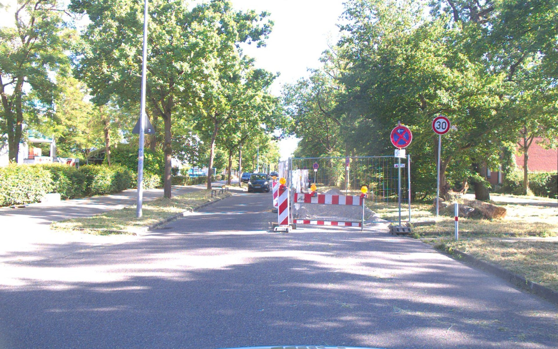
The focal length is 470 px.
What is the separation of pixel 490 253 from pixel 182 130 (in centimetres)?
3504

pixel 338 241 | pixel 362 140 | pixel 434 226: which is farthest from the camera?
pixel 362 140

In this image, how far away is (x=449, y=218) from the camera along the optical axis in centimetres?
1458

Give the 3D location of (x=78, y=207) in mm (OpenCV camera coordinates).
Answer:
(-8199, 1375, 18732)

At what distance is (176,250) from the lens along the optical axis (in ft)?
32.2

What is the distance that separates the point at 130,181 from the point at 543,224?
2847 cm

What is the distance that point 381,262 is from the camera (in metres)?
8.45

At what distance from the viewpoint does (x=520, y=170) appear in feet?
135

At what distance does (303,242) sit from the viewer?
424 inches

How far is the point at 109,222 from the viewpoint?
1430cm

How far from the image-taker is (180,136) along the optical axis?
4467 centimetres

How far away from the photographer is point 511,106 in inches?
809

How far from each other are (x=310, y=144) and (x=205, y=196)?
37.2 m

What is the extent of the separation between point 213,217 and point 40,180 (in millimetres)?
7725

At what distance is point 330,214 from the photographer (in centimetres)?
1831

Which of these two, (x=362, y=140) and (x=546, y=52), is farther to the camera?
(x=362, y=140)

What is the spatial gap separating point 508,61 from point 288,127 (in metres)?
27.5

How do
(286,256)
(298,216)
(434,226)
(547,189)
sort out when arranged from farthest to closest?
(547,189) → (298,216) → (434,226) → (286,256)

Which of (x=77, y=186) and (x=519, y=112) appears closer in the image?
(x=519, y=112)

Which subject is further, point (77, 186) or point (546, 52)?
point (77, 186)

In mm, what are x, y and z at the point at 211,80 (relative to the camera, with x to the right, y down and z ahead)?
(-3109, -3745, 20147)

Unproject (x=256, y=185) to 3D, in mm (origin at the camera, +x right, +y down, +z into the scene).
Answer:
(-2364, 1135, 41527)

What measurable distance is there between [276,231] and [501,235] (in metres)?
5.99
